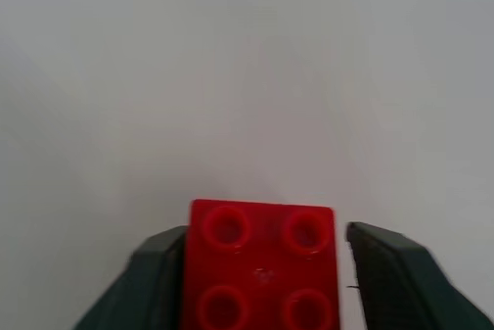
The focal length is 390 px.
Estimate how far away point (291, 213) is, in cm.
8.6
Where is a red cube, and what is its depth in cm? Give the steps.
Location: (262, 278)
Opposite edges: (183, 277), (337, 281)
Size in the image = sqrt((337 - 183)**2 + (281 - 277)**2) = 154 px
True size ~ 3.3 cm
Depth = focal length * true size / size in the image = 390 * 3.3 / 154 = 8.4 cm
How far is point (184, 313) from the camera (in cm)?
8.0
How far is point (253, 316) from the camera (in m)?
0.080
